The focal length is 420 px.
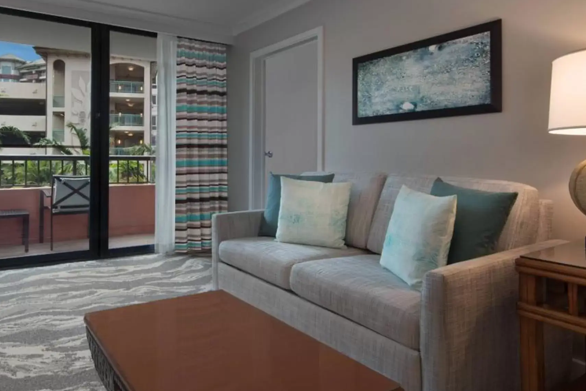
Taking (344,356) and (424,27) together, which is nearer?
(344,356)

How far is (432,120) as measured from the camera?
109 inches

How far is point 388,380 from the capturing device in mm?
1187

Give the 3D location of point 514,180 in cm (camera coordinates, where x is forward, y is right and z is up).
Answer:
(245, 113, 10)

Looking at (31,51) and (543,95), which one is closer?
(543,95)

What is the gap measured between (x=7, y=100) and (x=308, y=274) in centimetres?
351

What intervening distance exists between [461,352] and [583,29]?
1.62 meters

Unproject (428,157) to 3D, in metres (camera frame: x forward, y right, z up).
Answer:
(2.80, 0.82, 0.26)

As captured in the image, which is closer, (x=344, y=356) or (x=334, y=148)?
(x=344, y=356)

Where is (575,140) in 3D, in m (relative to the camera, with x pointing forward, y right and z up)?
(2.22, 1.29, 0.28)

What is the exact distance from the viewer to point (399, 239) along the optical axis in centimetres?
202

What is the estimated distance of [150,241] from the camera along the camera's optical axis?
470 centimetres

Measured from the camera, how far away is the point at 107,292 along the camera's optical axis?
293 cm

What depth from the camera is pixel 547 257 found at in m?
1.59

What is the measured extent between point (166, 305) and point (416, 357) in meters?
0.92

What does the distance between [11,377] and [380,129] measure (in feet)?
8.58

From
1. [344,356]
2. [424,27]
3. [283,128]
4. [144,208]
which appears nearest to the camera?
[344,356]

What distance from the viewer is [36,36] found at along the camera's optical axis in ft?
12.0

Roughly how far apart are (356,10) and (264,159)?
1.73 metres

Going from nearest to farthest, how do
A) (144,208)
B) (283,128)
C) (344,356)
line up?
(344,356), (283,128), (144,208)

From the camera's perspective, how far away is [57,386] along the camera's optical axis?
1.76 metres

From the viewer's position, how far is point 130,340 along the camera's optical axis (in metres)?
1.29

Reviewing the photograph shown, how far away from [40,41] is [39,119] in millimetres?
799
